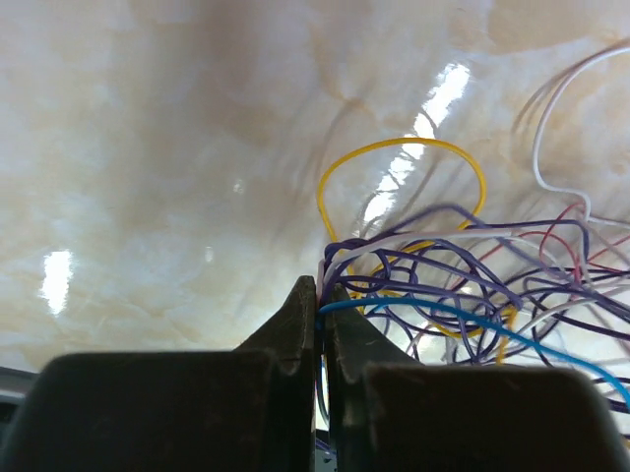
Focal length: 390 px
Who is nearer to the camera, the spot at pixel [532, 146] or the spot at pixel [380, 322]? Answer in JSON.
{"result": "spot at pixel [532, 146]"}
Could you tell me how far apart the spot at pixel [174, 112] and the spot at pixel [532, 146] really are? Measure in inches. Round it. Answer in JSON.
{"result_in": 5}
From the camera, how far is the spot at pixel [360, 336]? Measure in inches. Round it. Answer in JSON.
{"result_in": 3}
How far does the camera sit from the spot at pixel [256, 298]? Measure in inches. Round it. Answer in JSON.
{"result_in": 7}
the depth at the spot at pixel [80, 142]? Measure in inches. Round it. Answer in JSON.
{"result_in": 5}
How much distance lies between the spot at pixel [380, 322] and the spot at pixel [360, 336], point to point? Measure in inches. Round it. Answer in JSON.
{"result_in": 4}
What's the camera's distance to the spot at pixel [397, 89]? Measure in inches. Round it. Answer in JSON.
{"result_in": 5}
